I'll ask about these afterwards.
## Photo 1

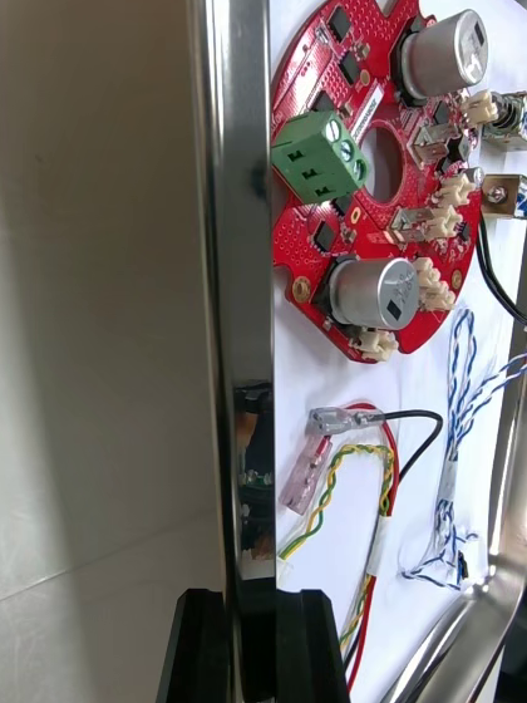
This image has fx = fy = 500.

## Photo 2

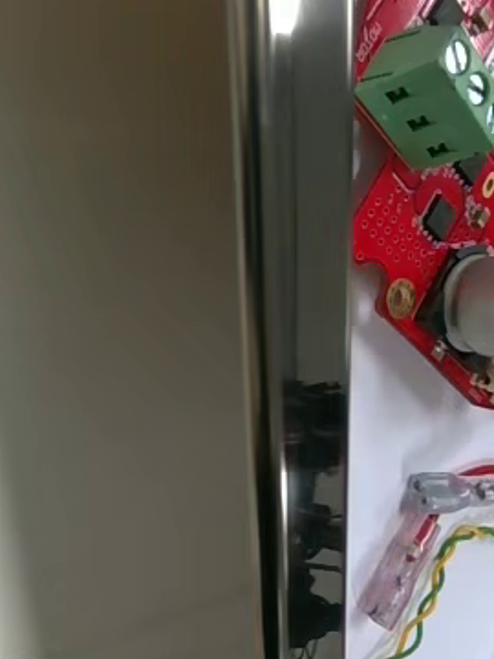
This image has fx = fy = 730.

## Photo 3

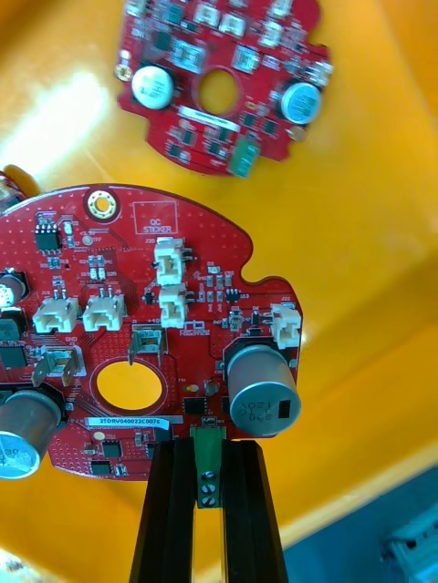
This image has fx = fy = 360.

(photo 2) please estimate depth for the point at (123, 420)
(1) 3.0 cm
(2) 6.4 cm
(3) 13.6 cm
3

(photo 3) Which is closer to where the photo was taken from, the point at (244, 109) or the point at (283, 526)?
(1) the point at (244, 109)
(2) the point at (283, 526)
1

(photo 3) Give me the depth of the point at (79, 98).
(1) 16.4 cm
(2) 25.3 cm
1

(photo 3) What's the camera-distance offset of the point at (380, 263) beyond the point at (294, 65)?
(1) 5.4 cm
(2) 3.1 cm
1

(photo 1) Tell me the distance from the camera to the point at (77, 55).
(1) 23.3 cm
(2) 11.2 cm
2

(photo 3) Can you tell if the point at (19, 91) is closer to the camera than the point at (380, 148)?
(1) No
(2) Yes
2

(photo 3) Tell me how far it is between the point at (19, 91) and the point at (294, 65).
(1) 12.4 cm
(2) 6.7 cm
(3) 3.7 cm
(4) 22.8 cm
1

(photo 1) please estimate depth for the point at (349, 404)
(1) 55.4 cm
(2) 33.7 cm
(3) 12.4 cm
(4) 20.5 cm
4

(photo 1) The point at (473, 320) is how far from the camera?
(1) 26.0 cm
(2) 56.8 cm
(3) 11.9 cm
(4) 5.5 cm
1

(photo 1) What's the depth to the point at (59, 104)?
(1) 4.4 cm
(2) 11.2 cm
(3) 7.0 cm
2

